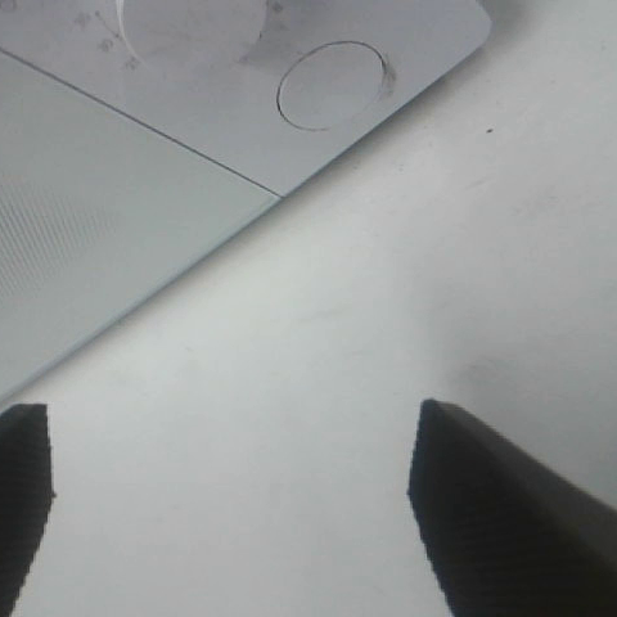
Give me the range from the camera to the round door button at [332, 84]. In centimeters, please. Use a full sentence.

Looking through the camera, the round door button at [332, 84] is about 21 centimeters away.

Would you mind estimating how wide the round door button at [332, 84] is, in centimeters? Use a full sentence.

To grasp the round door button at [332, 84], the gripper must open about 4 centimeters.

